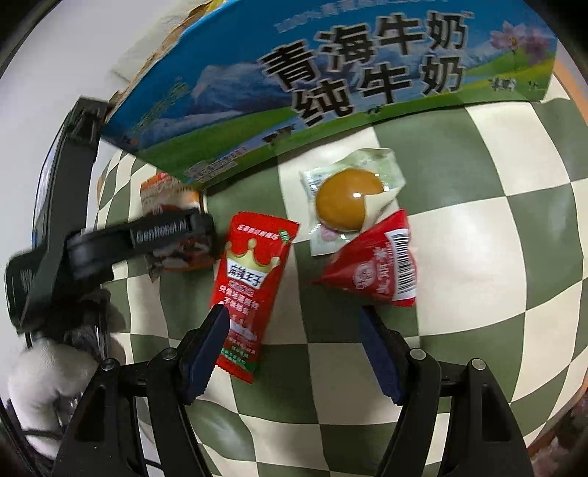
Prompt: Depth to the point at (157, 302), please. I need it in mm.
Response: about 210 mm

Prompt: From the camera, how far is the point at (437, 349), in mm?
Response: about 113 mm

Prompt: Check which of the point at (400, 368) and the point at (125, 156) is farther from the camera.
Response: the point at (125, 156)

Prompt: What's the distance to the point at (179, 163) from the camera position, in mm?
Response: about 157 mm

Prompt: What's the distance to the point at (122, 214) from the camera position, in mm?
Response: about 270 mm

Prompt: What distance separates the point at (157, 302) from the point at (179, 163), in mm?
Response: about 149 mm

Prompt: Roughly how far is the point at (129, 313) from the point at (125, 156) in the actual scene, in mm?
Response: about 276 mm

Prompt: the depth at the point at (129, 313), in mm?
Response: about 231 mm

